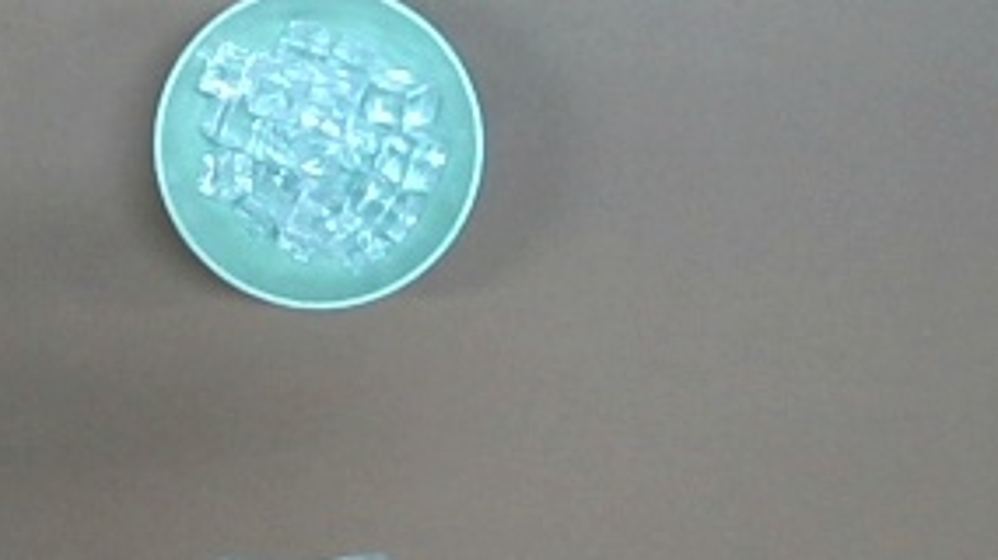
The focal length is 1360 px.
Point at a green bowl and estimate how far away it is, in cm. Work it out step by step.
Pixel: (229, 246)
Opposite edges: (155, 145), (481, 145)
Apparent size = 481 - 155 = 326 px
True size ~ 13.5 cm
Depth = focal length * true size / apparent size = 1360 * 13.5 / 326 = 56.3 cm
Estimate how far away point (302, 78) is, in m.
0.575
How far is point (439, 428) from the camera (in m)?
0.619
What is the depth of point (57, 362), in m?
0.612
